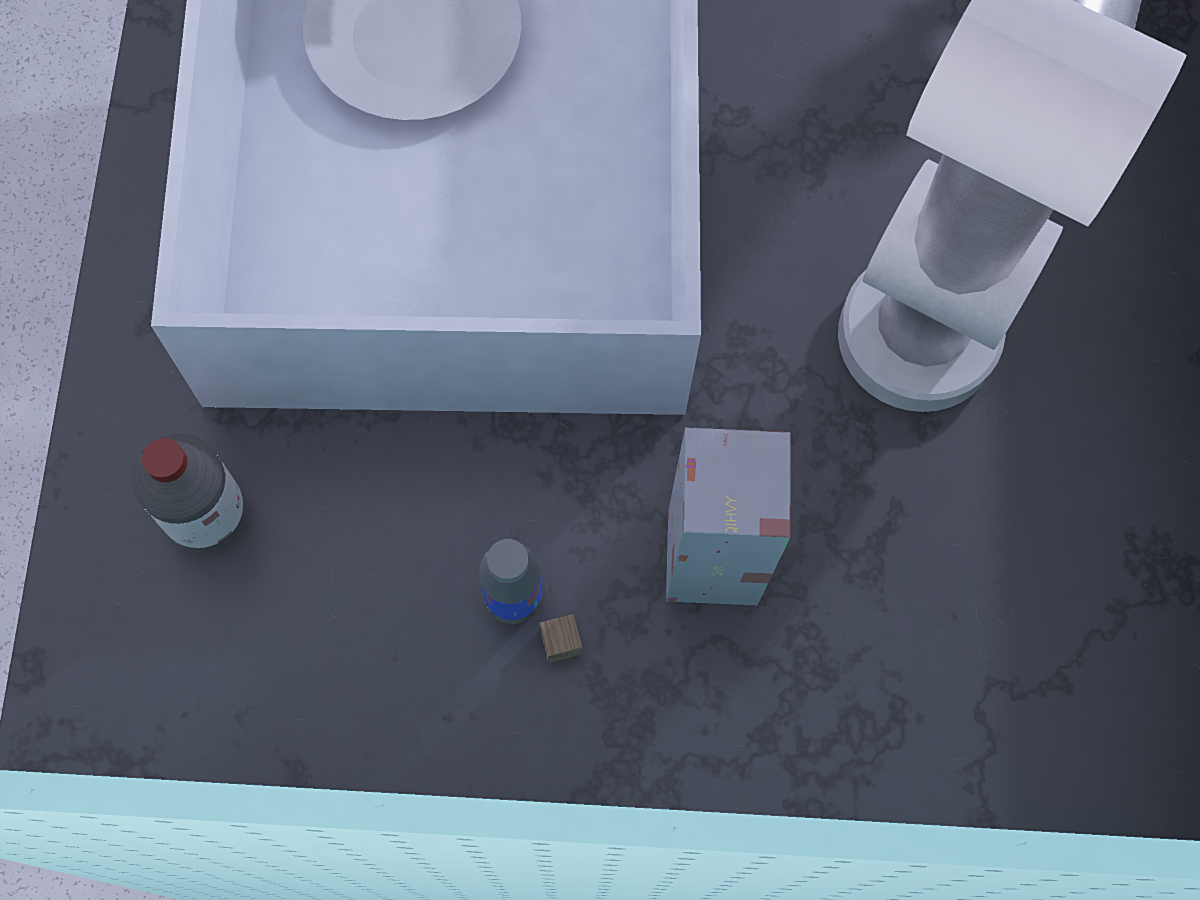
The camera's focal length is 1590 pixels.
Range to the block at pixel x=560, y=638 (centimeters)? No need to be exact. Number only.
123
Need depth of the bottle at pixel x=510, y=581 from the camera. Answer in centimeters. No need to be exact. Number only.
117
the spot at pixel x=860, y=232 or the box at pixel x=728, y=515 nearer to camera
box at pixel x=728, y=515
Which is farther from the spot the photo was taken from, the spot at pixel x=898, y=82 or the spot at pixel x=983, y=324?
spot at pixel x=898, y=82
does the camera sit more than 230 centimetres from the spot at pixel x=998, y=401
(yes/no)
No
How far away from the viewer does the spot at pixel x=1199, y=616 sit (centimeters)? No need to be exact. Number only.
128
